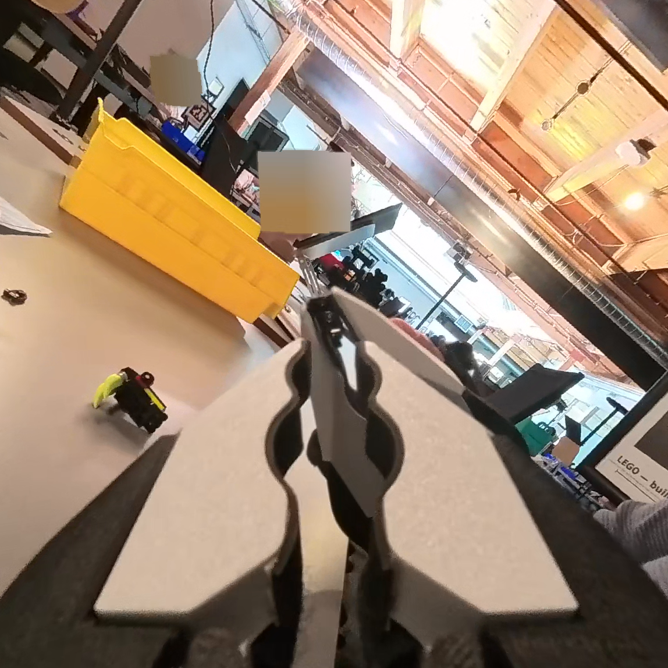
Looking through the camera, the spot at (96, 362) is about 30.2cm away.
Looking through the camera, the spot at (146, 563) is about 6.6cm away.
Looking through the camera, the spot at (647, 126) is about 378.4cm away.
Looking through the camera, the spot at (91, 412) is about 25.3cm away.
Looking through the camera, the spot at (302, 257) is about 136.8cm away.
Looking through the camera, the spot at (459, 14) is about 513.3cm away.
